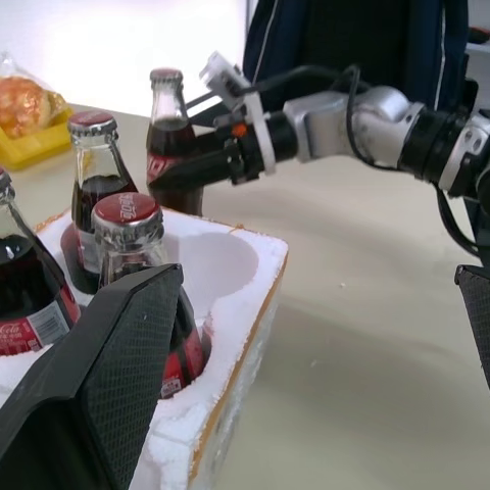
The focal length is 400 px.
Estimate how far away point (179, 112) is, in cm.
36.8
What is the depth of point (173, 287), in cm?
9.7
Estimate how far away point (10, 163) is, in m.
0.552
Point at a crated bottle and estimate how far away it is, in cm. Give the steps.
Location: (172, 137)
Endpoints: (147, 145), (194, 140)
Span in pixels = sqrt((194 - 147)^2 + (145 - 140)^2) = 47 px
True span: about 4.5 cm
Distance = focal length * true span / span in pixels = 400 * 4.5 / 47 = 38.3 cm
